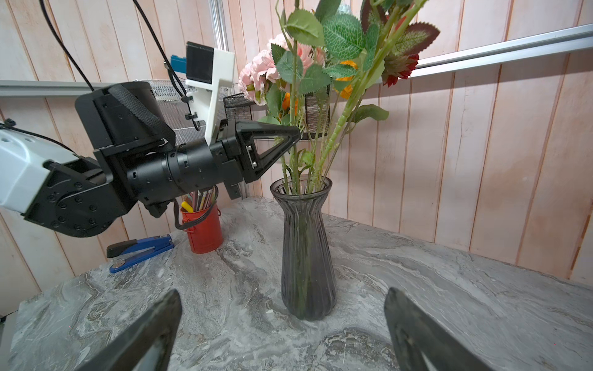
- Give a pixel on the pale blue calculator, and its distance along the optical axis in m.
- Pale blue calculator not visible
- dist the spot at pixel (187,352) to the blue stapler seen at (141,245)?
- ~0.356 metres
